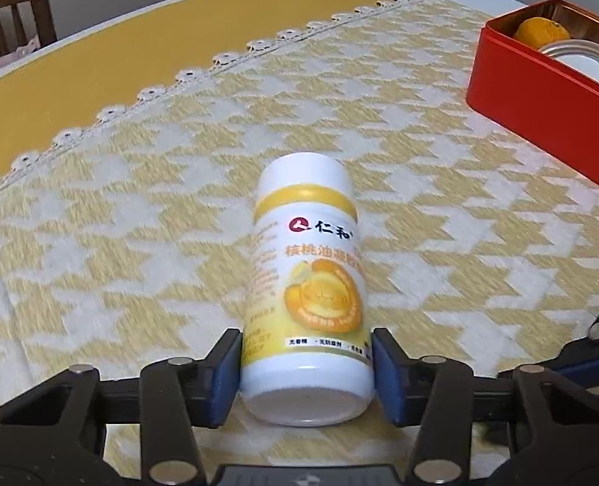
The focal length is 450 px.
Operator: does the camera sit more than 9cm from the spot at 137,312
[A] No
[B] Yes
Robot: [B] Yes
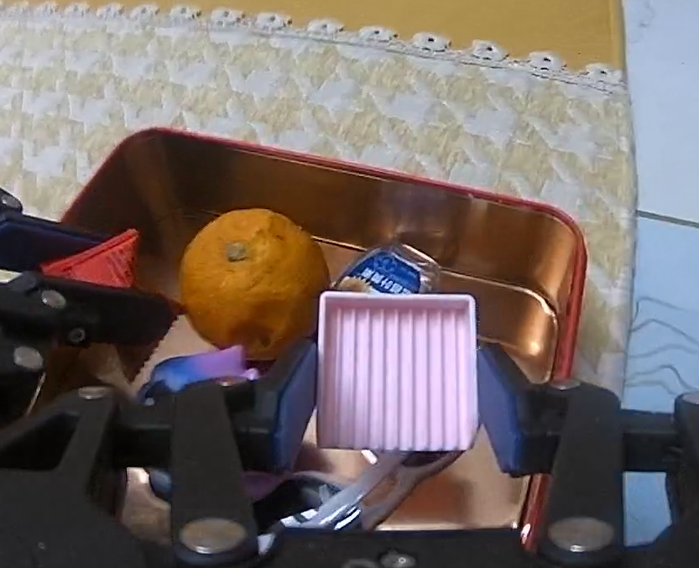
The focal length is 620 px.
Operator: does the camera sit more than 20cm from the spot at 200,221
[A] Yes
[B] No
Robot: [A] Yes
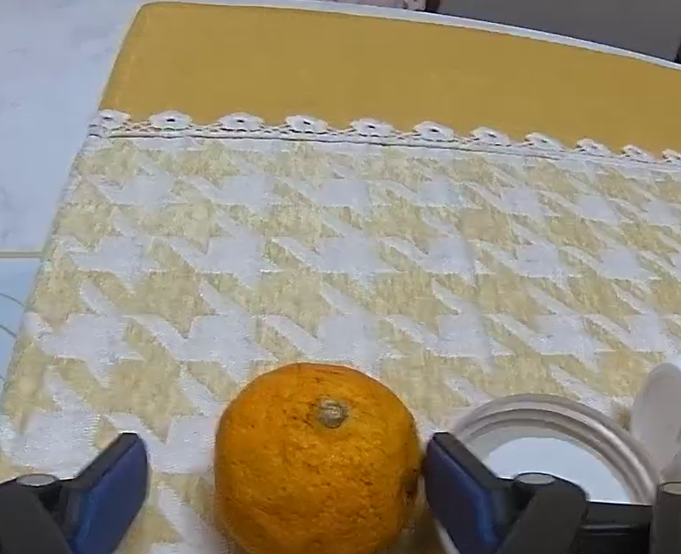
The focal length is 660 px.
Operator: does the camera sit more than 10cm from the spot at 26,534
[A] No
[B] Yes
Robot: [A] No
